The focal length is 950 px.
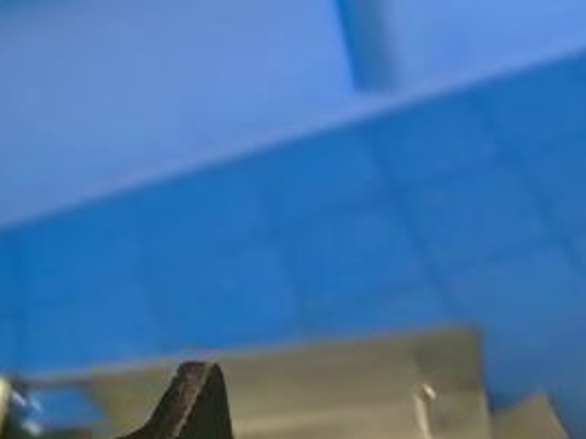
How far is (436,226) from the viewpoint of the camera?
0.744ft

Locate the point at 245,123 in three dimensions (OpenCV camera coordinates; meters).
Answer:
(-0.011, -0.025, 0.260)

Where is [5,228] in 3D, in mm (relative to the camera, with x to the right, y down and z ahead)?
(-73, 3, 266)

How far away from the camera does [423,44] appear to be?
0.835 feet

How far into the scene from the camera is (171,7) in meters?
0.239

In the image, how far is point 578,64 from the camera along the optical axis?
0.259 m

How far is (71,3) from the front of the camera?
23.4 centimetres

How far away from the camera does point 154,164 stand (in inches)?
10.31

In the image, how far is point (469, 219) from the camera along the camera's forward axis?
8.91 inches

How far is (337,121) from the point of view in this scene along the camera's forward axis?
26.4 centimetres

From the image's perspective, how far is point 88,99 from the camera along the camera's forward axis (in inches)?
9.80
